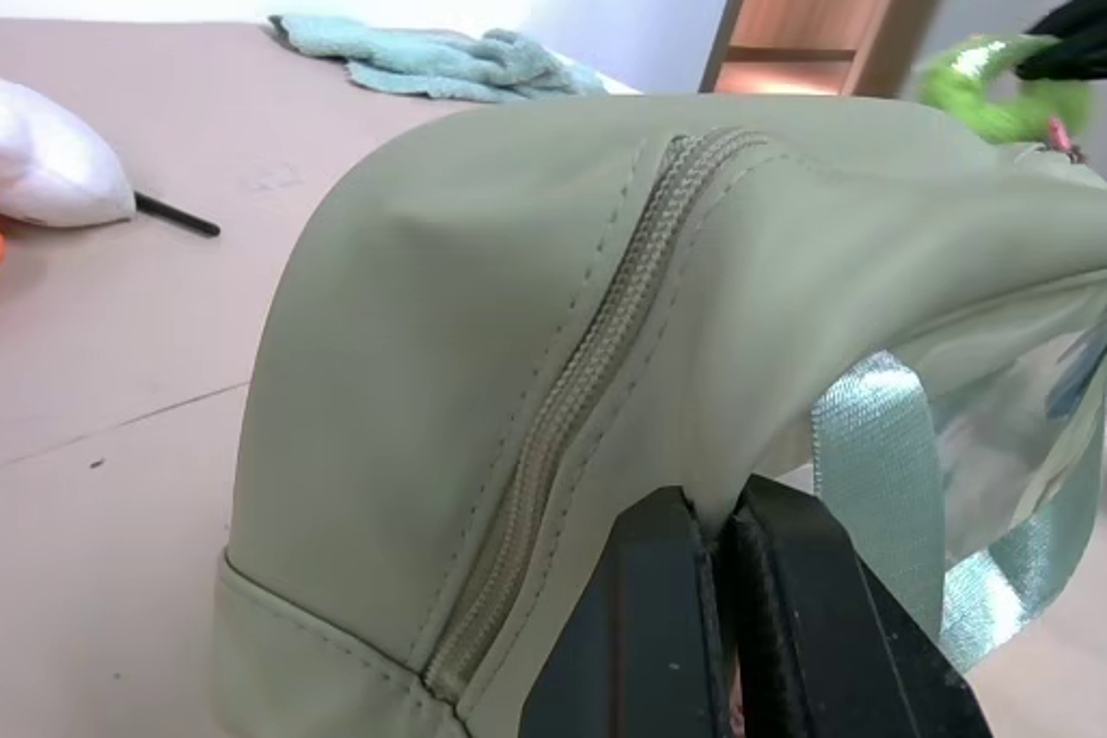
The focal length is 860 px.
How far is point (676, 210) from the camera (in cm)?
11.0
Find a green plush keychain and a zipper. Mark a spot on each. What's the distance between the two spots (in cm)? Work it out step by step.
Green plush keychain: at (959, 76), depth ≈ 30.4 cm
Zipper: at (693, 160), depth ≈ 11.2 cm
Gap in the image plane ≈ 14.7 cm
Depth gap = 30.4 − 11.2 = 19.2 cm
Total distance = √(gap in the image plane² + depth gap²) = √(14.7² + 19.2²) = 24.2 cm
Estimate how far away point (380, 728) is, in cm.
14.7
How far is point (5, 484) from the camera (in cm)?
24.2
